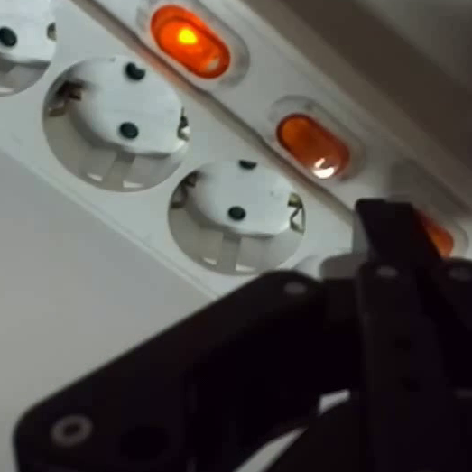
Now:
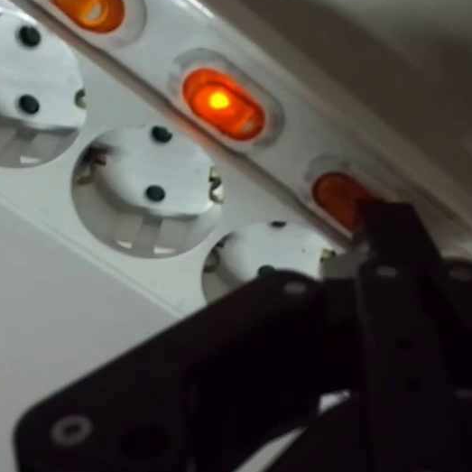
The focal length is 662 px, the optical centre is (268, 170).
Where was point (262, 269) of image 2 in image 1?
[230, 209]
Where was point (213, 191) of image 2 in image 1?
[182, 129]
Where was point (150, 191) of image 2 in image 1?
[123, 128]
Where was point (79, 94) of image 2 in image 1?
[51, 27]
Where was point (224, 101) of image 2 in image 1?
[191, 38]
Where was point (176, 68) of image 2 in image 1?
[144, 3]
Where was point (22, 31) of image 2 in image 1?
out of view
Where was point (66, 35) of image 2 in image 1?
out of view
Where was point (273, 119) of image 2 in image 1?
[239, 58]
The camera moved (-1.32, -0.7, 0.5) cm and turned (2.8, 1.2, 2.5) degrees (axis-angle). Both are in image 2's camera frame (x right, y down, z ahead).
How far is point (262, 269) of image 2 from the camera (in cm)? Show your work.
Match in image 1: (230, 209)
Lens distortion: small
With the camera's turn undone = (230, 209) rotated by (-2.8, -1.2, -2.5) degrees = (218, 244)
Parallax in x = 218 - 262 = -44 px
Pixels from centre = 218 - 268 = -50 px
Depth = (focal length * move right - pixels from centre * move ahead) / parallax = (662 * (-1.32) - (-50) * 0.5) / (-44) = (-873.84 - (-25)) / (-44) = -848.84 / (-44) = 19.3 cm
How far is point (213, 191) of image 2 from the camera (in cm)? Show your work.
Match in image 1: (182, 129)
Lens distortion: small
With the camera's turn undone = (182, 129) rotated by (-2.8, -1.2, -2.5) degrees = (167, 165)
Parallax in x = 167 - 213 = -46 px
Pixels from centre = 167 - 268 = -101 px
Depth = (focal length * move right - pixels from centre * move ahead) / parallax = (662 * (-1.32) - (-101) * 0.5) / (-46) = (-873.84 - (-50.5)) / (-46) = -823.34 / (-46) = 17.9 cm
